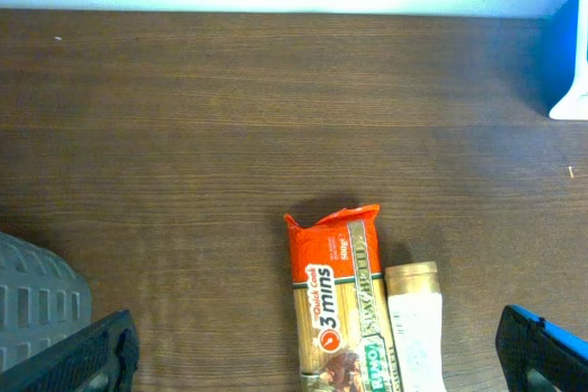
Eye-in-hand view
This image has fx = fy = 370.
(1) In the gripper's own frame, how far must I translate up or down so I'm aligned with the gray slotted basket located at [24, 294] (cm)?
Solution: It's 8.4 cm down.
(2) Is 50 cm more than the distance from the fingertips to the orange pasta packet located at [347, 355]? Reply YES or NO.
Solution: YES.
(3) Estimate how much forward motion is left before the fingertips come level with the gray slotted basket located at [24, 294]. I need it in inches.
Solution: Around 4.3 in forward.
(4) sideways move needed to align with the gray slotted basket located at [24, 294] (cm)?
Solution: Estimate: 18.9 cm left.
